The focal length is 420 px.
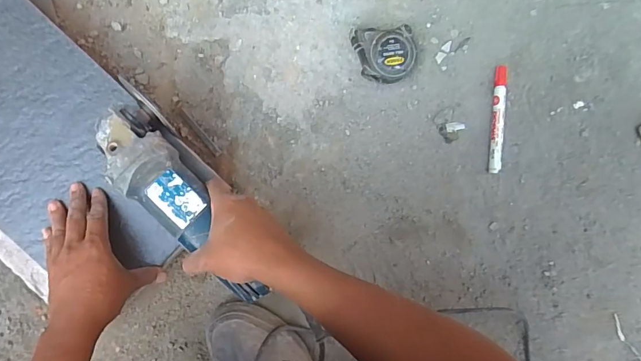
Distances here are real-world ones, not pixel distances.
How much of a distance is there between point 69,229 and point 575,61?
69.1 centimetres

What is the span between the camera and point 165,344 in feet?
1.864

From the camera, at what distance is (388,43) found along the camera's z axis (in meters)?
0.553

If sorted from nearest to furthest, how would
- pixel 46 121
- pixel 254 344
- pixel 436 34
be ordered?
pixel 46 121 < pixel 254 344 < pixel 436 34

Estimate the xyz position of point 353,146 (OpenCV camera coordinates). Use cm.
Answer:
(4.3, -4.7, 59.0)

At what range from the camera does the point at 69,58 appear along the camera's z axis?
479mm

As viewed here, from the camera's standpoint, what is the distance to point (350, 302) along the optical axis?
357 mm

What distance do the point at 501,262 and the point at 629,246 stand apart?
0.586 ft

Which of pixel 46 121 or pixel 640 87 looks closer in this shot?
pixel 46 121

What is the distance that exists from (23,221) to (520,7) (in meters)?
0.716

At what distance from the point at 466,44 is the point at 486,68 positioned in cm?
4.5

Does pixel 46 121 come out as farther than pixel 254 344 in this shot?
No

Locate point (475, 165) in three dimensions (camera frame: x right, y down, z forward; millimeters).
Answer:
(217, -21, 623)

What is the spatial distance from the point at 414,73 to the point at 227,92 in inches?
10.43

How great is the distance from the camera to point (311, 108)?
1.909 ft

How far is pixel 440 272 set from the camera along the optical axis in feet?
2.032

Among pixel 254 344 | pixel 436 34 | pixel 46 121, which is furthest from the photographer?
pixel 436 34

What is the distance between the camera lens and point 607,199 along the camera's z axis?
63.9cm

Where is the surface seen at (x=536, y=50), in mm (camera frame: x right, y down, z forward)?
(301, -184, 623)

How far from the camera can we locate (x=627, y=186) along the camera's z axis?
635 millimetres

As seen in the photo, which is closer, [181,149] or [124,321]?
[181,149]

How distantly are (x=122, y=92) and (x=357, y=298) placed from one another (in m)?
0.363

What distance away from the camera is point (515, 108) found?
2.044ft
